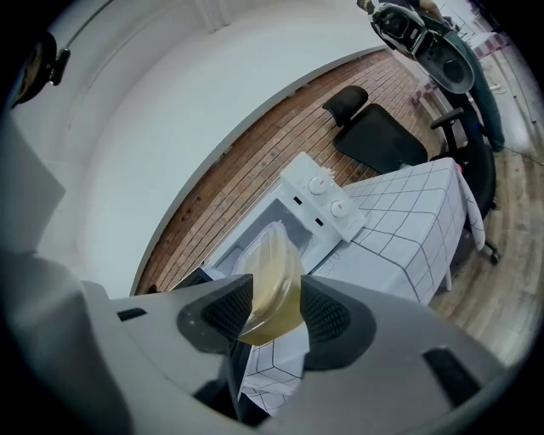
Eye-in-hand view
The nearer to the camera, of the point at <180, 245> and the microwave @ <297, 211>, is the microwave @ <297, 211>.
Going straight from the microwave @ <297, 211> to the point at <206, 267> covers 30.5 centimeters.
The camera is separated from the point at <206, 267> by 33.7 centimeters.
The range from the camera to the point at <330, 294> is 7.1 centimeters.
The camera sees the point at <391, 189> at a depth of 30.0 centimeters.
The point at <231, 112> lies at roughly 61.6 centimeters from the camera.
